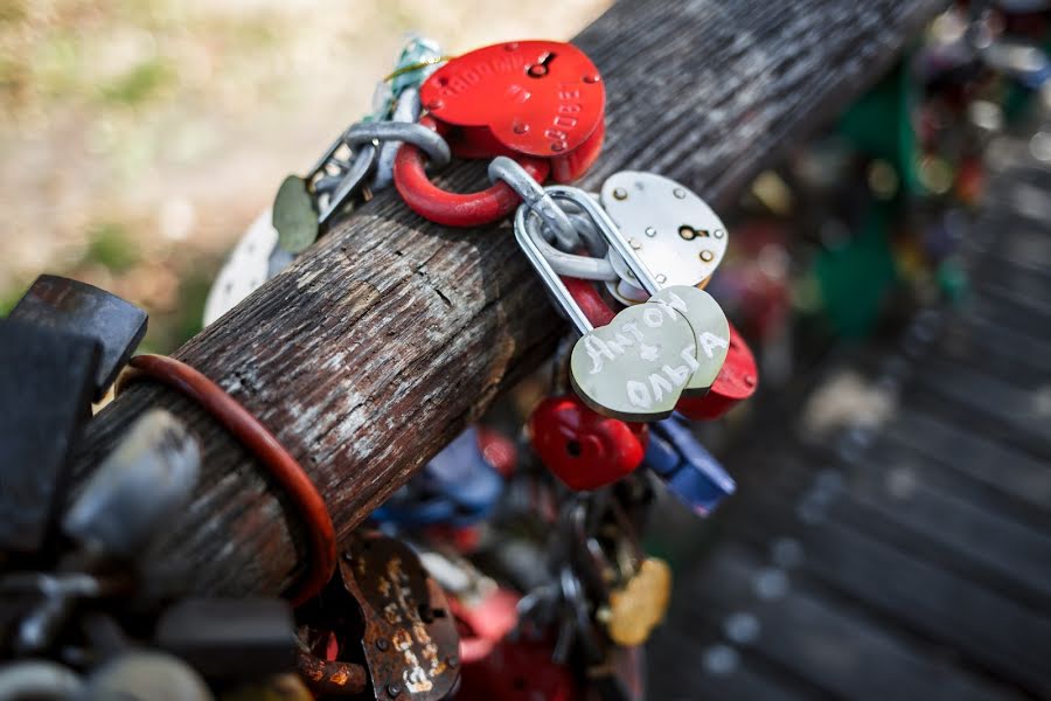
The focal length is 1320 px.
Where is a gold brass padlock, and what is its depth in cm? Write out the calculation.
Location: (639, 603)
Endpoints: (616, 643), (663, 561)
Size in pixels = √((663 − 616)² + (643 − 561)²) = 95 px
True size ≈ 4.3 cm
Distance from the camera = focal length × true size / size in pixels = 1320 × 4.3 / 95 = 59.7 cm
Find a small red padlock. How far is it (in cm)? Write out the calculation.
Location: (506, 123)
Endpoints: (401, 193), (594, 67)
Size in pixels = √((594 − 401)² + (193 − 67)²) = 230 px
True size ≈ 8.9 cm
Distance from the camera = focal length × true size / size in pixels = 1320 × 8.9 / 230 = 51.1 cm
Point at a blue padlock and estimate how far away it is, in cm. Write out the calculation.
Location: (446, 488)
Endpoints: (381, 522), (491, 465)
Size in pixels = √((491 − 381)² + (522 − 465)²) = 124 px
True size ≈ 6.5 cm
Distance from the camera = focal length × true size / size in pixels = 1320 × 6.5 / 124 = 69.2 cm
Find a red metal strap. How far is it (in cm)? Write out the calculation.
Location: (262, 453)
Endpoints: (164, 355), (334, 570)
Size in pixels = √((334 − 164)² + (570 − 355)²) = 274 px
True size ≈ 8.7 cm
Distance from the camera = focal length × true size / size in pixels = 1320 × 8.7 / 274 = 41.9 cm
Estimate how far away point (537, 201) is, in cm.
48.2
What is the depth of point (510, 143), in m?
0.500
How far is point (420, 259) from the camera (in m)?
0.477
